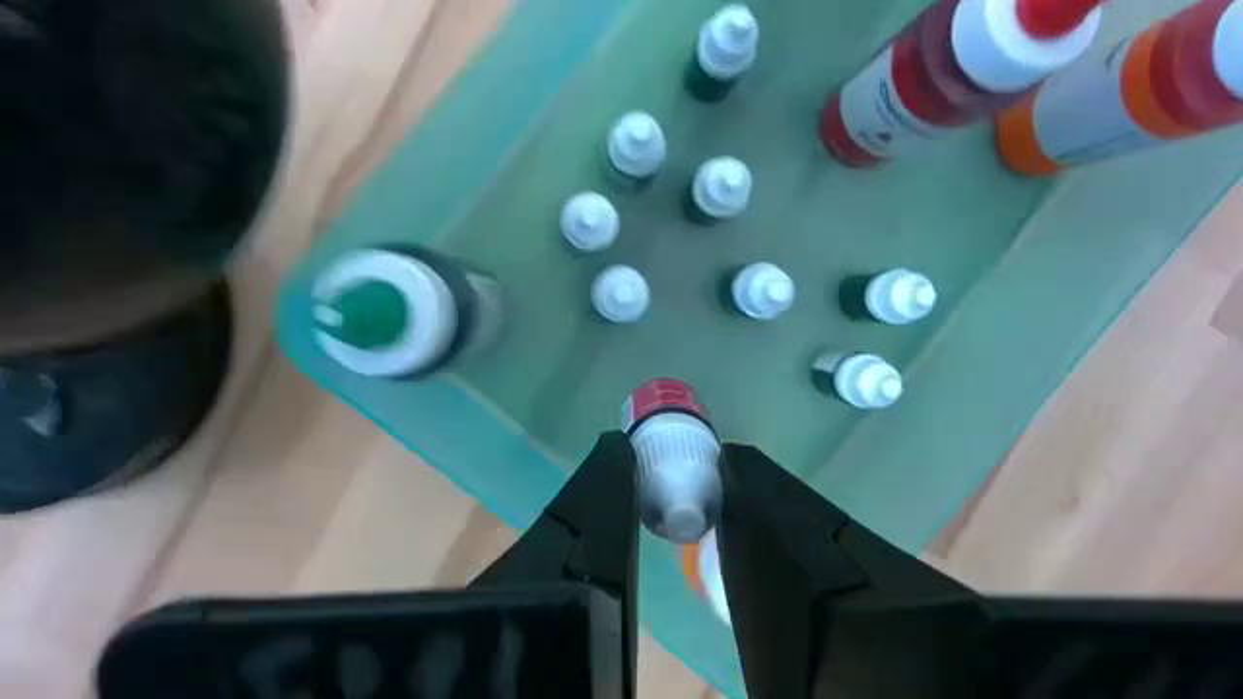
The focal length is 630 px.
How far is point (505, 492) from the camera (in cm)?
23.9
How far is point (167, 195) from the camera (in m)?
0.12
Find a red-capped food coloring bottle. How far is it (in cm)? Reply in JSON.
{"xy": [1133, 99], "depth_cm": 17.8}
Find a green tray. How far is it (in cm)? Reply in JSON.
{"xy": [1038, 251], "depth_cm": 24.5}
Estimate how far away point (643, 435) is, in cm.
10.6
